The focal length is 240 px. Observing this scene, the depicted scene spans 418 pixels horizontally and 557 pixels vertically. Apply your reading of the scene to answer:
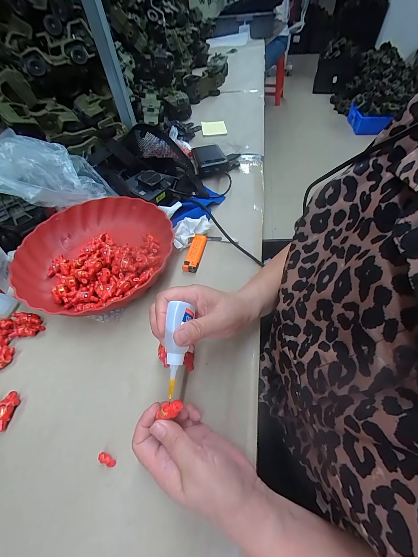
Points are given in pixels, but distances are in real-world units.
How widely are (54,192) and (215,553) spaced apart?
0.53m

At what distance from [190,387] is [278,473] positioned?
0.995 feet

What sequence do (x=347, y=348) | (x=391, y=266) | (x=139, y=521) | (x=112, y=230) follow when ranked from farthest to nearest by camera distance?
(x=112, y=230) > (x=139, y=521) > (x=347, y=348) > (x=391, y=266)

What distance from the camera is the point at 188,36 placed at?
122.5 centimetres

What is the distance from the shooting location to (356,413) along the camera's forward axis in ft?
0.54

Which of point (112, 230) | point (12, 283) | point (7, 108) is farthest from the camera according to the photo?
point (7, 108)

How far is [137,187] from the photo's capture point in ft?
1.57

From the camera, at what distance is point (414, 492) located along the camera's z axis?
0.14 meters

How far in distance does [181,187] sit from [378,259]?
0.44 metres

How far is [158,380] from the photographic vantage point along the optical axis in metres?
0.30

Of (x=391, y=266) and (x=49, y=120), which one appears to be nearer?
(x=391, y=266)

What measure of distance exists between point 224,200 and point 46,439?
479 mm

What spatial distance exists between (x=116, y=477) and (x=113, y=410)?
0.06m

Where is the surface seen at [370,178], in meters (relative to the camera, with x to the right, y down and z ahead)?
(0.152, -0.094, 0.224)

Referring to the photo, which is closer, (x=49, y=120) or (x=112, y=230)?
(x=112, y=230)

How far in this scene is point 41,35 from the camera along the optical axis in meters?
0.70

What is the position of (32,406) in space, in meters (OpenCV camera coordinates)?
(-0.212, 0.154, 0.287)

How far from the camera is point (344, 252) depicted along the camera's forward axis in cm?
21.5

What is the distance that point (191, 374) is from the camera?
0.975ft

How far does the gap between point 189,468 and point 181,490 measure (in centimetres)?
1.6

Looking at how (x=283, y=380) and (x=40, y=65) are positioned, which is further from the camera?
(x=40, y=65)

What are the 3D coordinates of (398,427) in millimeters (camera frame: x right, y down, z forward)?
(111, 87, 140)

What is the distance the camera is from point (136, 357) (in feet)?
1.04
